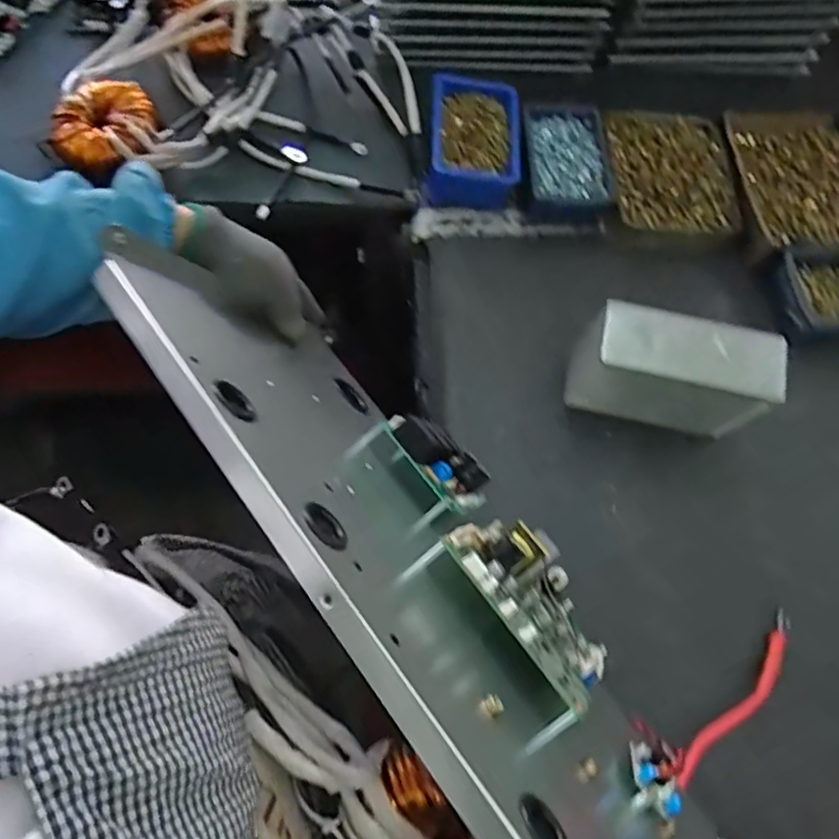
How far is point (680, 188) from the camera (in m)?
0.732
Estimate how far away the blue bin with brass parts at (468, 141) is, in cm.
73.2
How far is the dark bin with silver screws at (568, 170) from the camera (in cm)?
74.0
